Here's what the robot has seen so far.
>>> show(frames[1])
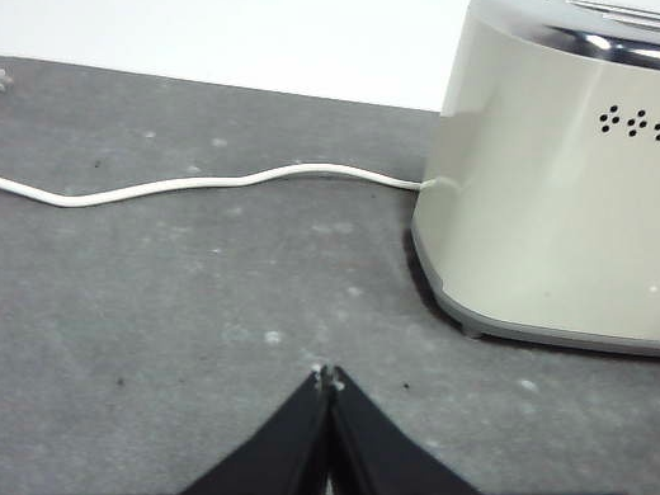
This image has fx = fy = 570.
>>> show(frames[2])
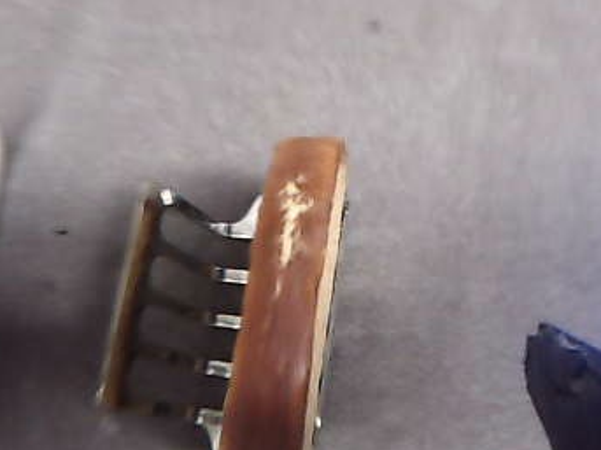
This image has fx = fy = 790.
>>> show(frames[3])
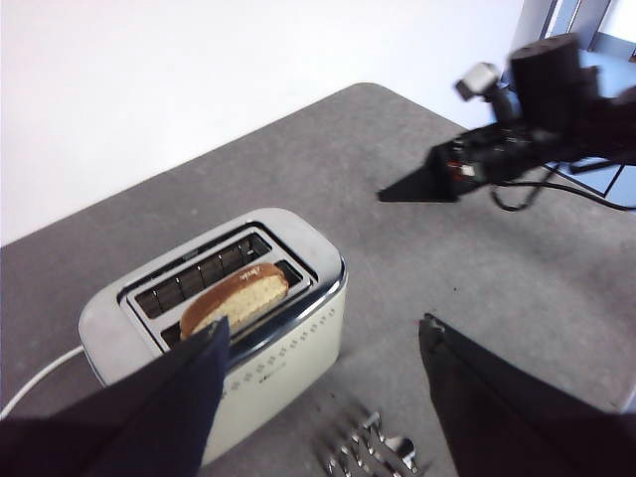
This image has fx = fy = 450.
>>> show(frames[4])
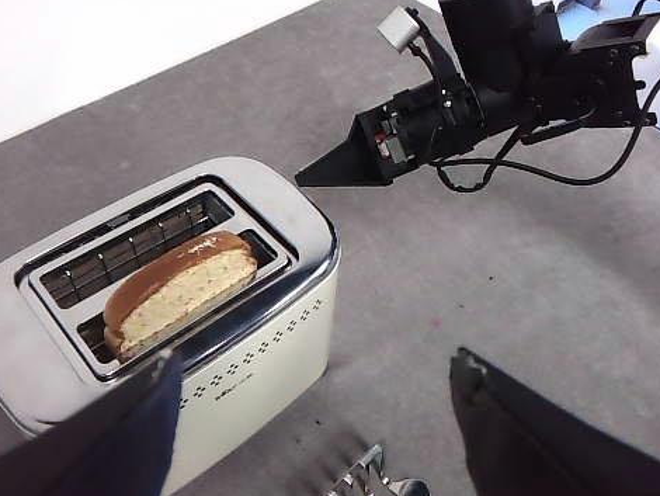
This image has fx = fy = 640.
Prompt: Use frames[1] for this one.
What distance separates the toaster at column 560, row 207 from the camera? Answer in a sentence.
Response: Measured from the camera, the toaster at column 560, row 207 is 29.6 centimeters away.

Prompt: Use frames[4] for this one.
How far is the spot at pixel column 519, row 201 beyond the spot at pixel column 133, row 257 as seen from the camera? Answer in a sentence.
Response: From the viewpoint, the spot at pixel column 519, row 201 is farther than the spot at pixel column 133, row 257 by approximately 28.1 centimeters.

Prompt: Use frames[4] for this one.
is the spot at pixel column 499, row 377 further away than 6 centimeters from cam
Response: Yes.

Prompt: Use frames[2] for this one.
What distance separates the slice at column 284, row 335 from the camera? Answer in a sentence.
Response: In camera coordinates, the slice at column 284, row 335 has a depth of 18.7 centimeters.

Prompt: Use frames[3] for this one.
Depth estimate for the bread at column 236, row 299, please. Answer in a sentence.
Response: The distance between the lens and the bread at column 236, row 299 is 39.4 centimeters.

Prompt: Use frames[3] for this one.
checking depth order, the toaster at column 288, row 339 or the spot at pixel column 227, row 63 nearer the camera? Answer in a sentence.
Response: Looking at the toaster at column 288, row 339 and the spot at pixel column 227, row 63, the camera sits closer to the toaster at column 288, row 339.

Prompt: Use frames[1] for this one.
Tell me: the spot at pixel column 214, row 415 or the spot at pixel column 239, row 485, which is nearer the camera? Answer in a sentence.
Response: Between the spot at pixel column 214, row 415 and the spot at pixel column 239, row 485, the one closer to the camera is the spot at pixel column 239, row 485.

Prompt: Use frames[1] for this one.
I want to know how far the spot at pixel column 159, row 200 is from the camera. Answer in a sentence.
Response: The range from the camera to the spot at pixel column 159, row 200 is 44.6 centimeters.

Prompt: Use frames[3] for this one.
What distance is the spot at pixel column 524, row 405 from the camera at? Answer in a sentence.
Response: Measured from the camera, the spot at pixel column 524, row 405 is 8.1 centimeters away.

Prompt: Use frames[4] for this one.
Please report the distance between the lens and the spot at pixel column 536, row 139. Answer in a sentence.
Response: The picture puts the spot at pixel column 536, row 139 at a depth of 51.6 centimeters.

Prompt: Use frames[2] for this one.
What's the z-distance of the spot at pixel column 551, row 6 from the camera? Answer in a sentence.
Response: Judging by eye, the spot at pixel column 551, row 6 is 34.2 centimeters from the camera.

